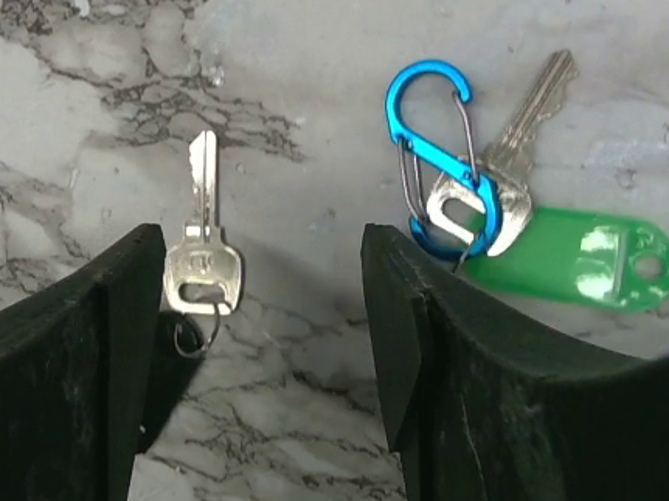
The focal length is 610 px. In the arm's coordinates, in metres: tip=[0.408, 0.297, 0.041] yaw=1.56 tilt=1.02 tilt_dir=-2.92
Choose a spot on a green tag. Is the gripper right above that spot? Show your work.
Green tag: at (571, 255)
Spot straight below the gripper: (293, 233)
Offset right in the image ≈ 0.071 m
Offset up in the image ≈ -0.005 m
Image right, in the arm's axes = (cos(yaw), sin(yaw)) = (cos(1.56), sin(1.56)) = (0.011, 1.000)
Image up, in the arm's axes = (-sin(yaw), cos(yaw)) = (-1.000, 0.011)
Move = offset right × image right + offset up × image up = 0.071 × (0.011, 1.000) + (-0.005) × (-1.000, 0.011) = (0.006, 0.071) m
Goal = tip + move = (0.408, 0.297) + (0.006, 0.071) = (0.414, 0.368) m
Length of the move = √(0.006² + 0.071²) = 0.071 m
Lined up (within 0.02 m)? 0.071 ≥ 0.02, so no
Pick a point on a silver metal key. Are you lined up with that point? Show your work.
Silver metal key: at (506, 158)
Spot straight below the gripper: (293, 233)
Offset right in the image ≈ 0.057 m
Offset up in the image ≈ 0.018 m
Image right, in the arm's axes = (cos(yaw), sin(yaw)) = (cos(1.56), sin(1.56)) = (0.011, 1.000)
Image up, in the arm's axes = (-sin(yaw), cos(yaw)) = (-1.000, 0.011)
Move = offset right × image right + offset up × image up = 0.057 × (0.011, 1.000) + 0.018 × (-1.000, 0.011) = (-0.017, 0.057) m
Goal = tip + move = (0.408, 0.297) + (-0.017, 0.057) = (0.391, 0.354) m
Length of the move = √((-0.017)² + 0.057²) = 0.059 m
Lined up (within 0.02 m)? 0.059 ≥ 0.02, so no
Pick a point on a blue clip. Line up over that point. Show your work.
Blue clip: at (405, 138)
Spot straight below the gripper: (293, 233)
Offset right in the image ≈ 0.033 m
Offset up in the image ≈ 0.024 m
Image right, in the arm's axes = (cos(yaw), sin(yaw)) = (cos(1.56), sin(1.56)) = (0.011, 1.000)
Image up, in the arm's axes = (-sin(yaw), cos(yaw)) = (-1.000, 0.011)
Move = offset right × image right + offset up × image up = 0.033 × (0.011, 1.000) + 0.024 × (-1.000, 0.011) = (-0.024, 0.033) m
Goal = tip + move = (0.408, 0.297) + (-0.024, 0.033) = (0.384, 0.330) m
Length of the move = √((-0.024)² + 0.033²) = 0.041 m
Lined up before the move (within 0.02 m)? 0.041 ≥ 0.02, so no
